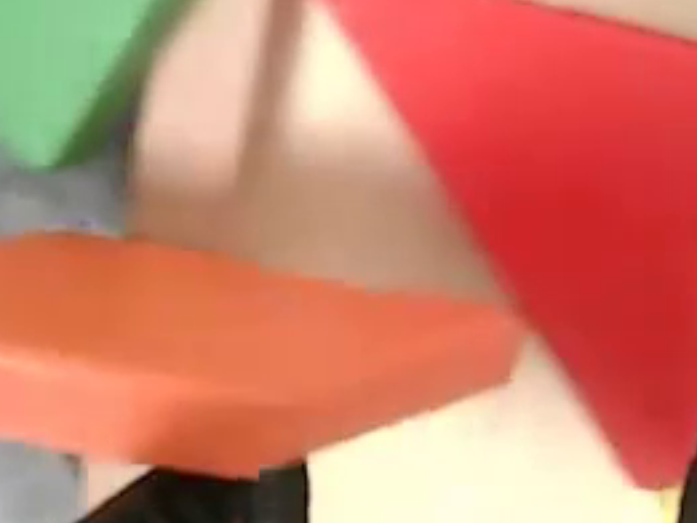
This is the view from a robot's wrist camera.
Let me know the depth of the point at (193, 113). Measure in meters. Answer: 0.117
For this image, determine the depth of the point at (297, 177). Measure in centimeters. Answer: 12.5
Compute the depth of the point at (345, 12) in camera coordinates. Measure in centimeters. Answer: 11.3
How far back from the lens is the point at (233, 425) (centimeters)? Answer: 8.7
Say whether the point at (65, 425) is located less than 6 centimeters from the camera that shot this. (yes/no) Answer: no
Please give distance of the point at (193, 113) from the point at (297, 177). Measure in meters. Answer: 0.014
